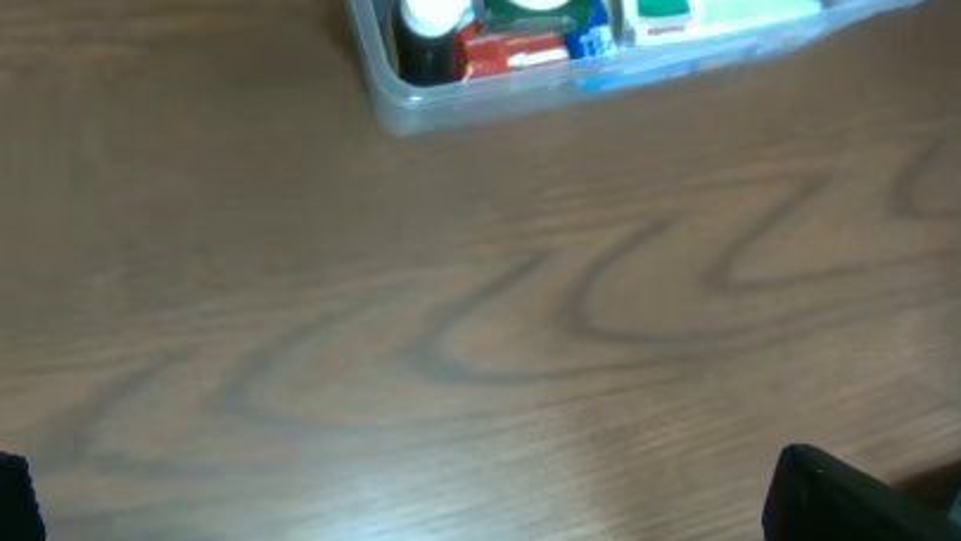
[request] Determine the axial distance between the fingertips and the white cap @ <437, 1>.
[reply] 11.9 in
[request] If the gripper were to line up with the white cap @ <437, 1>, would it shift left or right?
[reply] right
